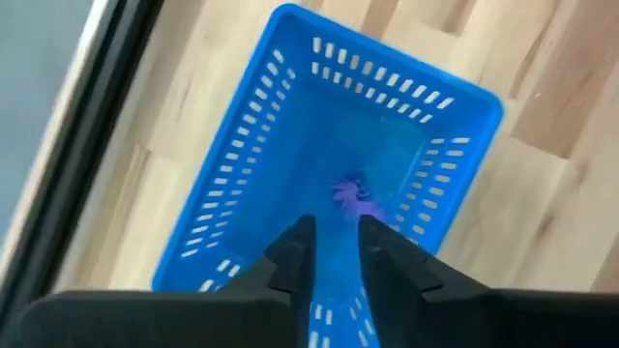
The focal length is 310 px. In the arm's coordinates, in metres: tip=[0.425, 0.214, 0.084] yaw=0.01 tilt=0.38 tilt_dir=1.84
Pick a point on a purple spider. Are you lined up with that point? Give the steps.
Purple spider: pixel (353, 197)
Where the gripper would land: (343, 210)
Offset right in the picture ≈ 0.006 m
Offset up in the picture ≈ 0.008 m
Picture right, in the arm's axes = (cos(yaw), sin(yaw)) = (cos(0.01), sin(0.01)) = (1.000, 0.010)
Picture up, in the arm's axes = (-sin(yaw), cos(yaw)) = (-0.010, 1.000)
Move = offset right * picture right + offset up * picture up = 0.006 * (1.000, 0.010) + 0.008 * (-0.010, 1.000) = (0.006, 0.008) m
New position = tip + move = (0.425, 0.214) + (0.006, 0.008) = (0.431, 0.222) m
Distance to move = sqrt(0.006^2 + 0.008^2) = 0.010 m
Lined up (within 0.02 m)? 0.010 < 0.02, so yes
